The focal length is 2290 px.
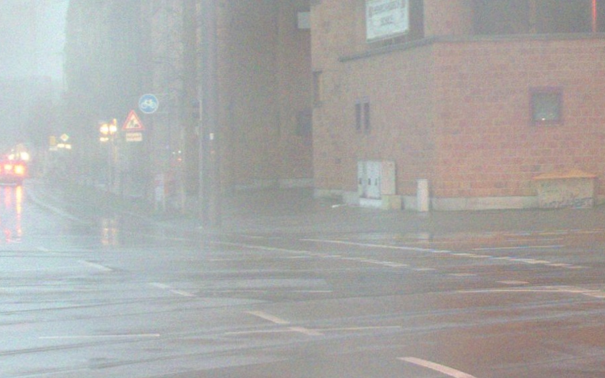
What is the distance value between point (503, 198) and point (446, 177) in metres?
1.59

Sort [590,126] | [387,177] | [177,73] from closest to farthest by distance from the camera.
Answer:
1. [590,126]
2. [387,177]
3. [177,73]

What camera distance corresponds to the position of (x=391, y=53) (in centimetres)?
6631

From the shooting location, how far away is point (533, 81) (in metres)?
58.8

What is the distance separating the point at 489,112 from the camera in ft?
193

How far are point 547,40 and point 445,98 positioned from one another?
320 centimetres

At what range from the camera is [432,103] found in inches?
2412

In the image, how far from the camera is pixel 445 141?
59844 millimetres

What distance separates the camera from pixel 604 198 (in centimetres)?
5714

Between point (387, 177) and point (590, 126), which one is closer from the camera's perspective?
point (590, 126)

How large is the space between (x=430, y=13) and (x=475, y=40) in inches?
550

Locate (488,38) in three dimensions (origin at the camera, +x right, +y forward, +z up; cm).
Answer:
(481, 5888, 386)

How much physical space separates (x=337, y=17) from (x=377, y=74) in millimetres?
7017

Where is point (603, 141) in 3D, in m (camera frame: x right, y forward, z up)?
(7.75, 58.56, 1.22)

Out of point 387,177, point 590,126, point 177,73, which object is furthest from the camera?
point 177,73

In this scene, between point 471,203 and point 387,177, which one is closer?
point 471,203

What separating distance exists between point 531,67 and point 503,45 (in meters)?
0.91

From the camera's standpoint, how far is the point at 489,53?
5887 cm

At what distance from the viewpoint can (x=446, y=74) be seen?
5984 centimetres

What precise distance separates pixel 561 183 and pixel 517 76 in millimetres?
3292

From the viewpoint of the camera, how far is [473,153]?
2321 inches

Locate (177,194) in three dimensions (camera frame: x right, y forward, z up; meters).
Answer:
(-3.91, 72.02, -0.18)

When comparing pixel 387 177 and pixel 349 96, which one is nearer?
pixel 387 177
